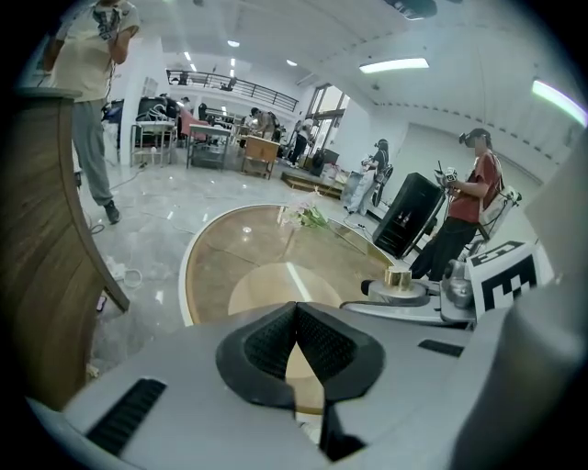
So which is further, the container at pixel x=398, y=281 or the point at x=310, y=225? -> The point at x=310, y=225.
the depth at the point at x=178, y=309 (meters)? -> About 0.445m.
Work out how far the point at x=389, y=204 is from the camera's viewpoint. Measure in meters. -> About 2.970m.
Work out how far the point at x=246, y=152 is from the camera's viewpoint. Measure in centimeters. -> About 225.2cm.
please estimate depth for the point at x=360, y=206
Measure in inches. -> About 106.7in.
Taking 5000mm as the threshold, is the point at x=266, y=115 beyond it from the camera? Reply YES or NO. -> NO.
